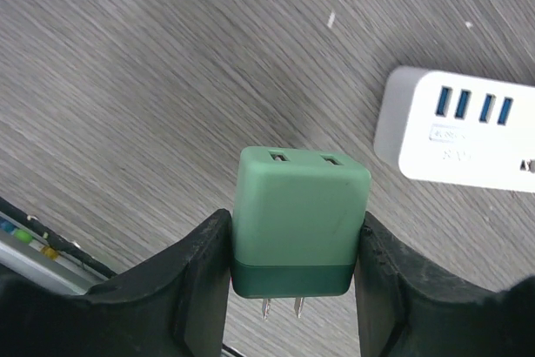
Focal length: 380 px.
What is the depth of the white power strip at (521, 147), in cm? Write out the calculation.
True size ≈ 4.9 cm
Edges: (516, 190), (529, 87)
Size in pixels = √((529 - 516)² + (190 - 87)²) = 104 px
Distance from the camera = focal length × true size / size in pixels = 380 × 4.9 / 104 = 17.9 cm
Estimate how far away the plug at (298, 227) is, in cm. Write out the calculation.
True size ≈ 4.8 cm
Edges: (292, 297), (306, 150)
Size in pixels = √((306 - 292)² + (297 - 150)²) = 148 px
Distance from the camera = focal length × true size / size in pixels = 380 × 4.8 / 148 = 12.3 cm
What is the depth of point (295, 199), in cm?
11.2
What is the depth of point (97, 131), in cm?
17.4
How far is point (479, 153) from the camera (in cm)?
17.2
